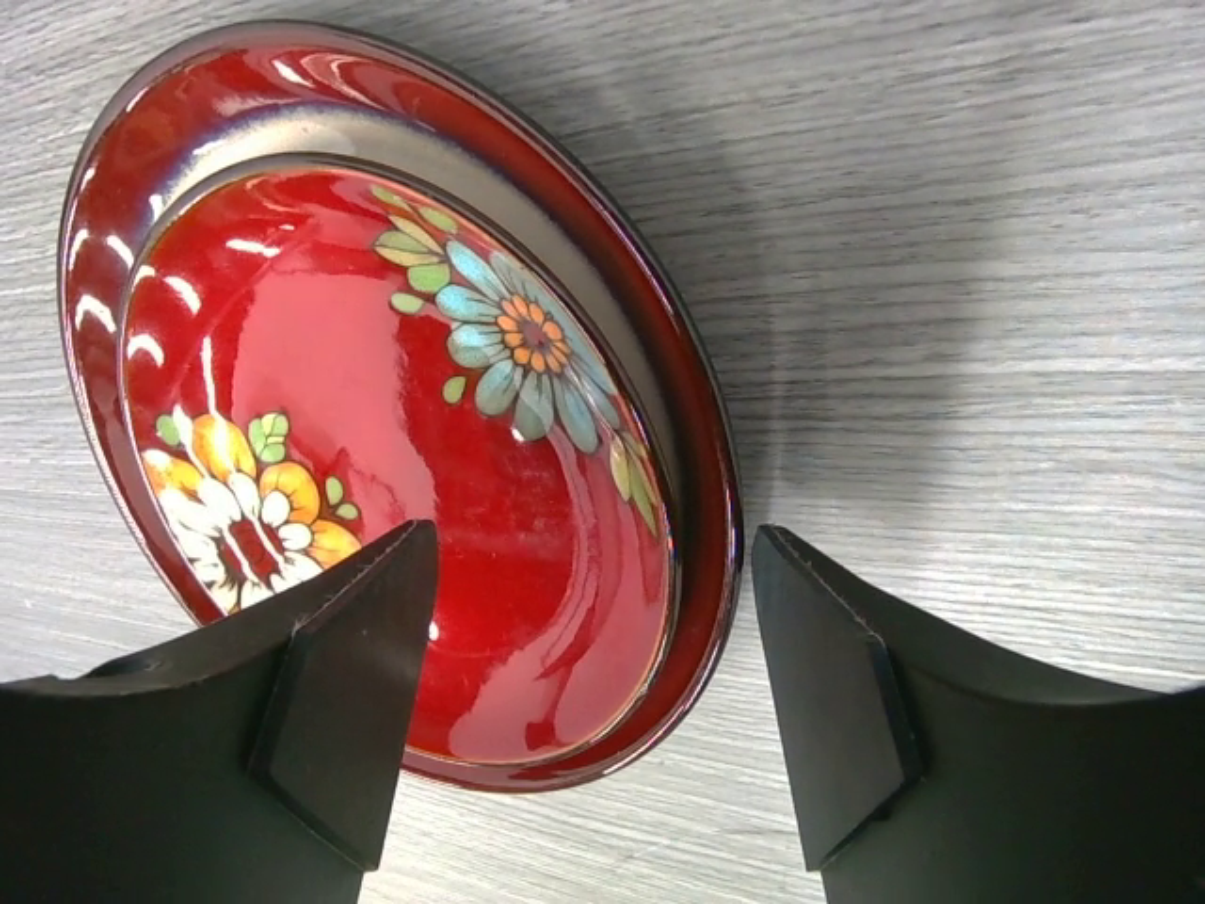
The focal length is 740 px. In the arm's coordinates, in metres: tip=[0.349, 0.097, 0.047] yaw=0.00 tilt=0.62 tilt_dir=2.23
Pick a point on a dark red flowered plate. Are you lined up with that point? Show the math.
Dark red flowered plate: pixel (358, 309)
Going straight down, the gripper lands at: (608, 522)
Gap right in the picture ≈ -0.063 m
Gap up in the picture ≈ 0.040 m
Picture right, in the arm's axes = (cos(yaw), sin(yaw)) = (cos(0.00), sin(0.00)) = (1.000, 0.000)
Picture up, in the arm's axes = (-sin(yaw), cos(yaw)) = (0.000, 1.000)
Move = gap right × picture right + gap up × picture up = -0.063 × (1.000, 0.000) + 0.040 × (0.000, 1.000) = (-0.063, 0.040) m
Target = tip + move = (0.349, 0.097) + (-0.063, 0.040) = (0.286, 0.137) m
Distance to move = √((-0.063)² + 0.040²) = 0.075 m
Lined up (within 0.02 m)? 0.075 ≥ 0.02, so no
